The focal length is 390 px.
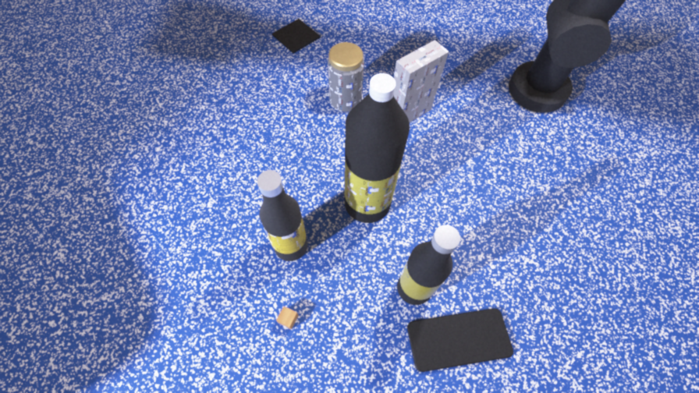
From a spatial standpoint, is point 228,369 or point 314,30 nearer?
point 228,369

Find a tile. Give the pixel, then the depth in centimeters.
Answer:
(296, 36), 92.9 centimeters

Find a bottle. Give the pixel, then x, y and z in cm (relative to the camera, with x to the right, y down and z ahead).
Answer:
[282, 217], at (-9.4, 3.0, 53.8)

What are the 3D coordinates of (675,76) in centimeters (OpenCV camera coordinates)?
(75.5, -27.7, 89.6)

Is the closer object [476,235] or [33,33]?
[476,235]

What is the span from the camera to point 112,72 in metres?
0.87

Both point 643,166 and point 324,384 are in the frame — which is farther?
point 643,166

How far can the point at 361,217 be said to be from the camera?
0.70 m

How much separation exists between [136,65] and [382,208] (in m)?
0.67

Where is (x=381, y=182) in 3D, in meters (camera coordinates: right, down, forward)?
(0.048, -0.022, 0.580)

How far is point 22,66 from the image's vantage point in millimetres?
877

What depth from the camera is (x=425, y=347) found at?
1.990 ft

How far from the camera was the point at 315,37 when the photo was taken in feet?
3.05

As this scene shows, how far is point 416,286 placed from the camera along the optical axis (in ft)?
1.82

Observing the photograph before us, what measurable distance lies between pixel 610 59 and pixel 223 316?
1.01 meters

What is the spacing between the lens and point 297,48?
910 mm

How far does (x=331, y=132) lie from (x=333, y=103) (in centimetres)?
6.3

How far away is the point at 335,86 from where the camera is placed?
765 mm

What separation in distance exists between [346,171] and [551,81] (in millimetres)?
497
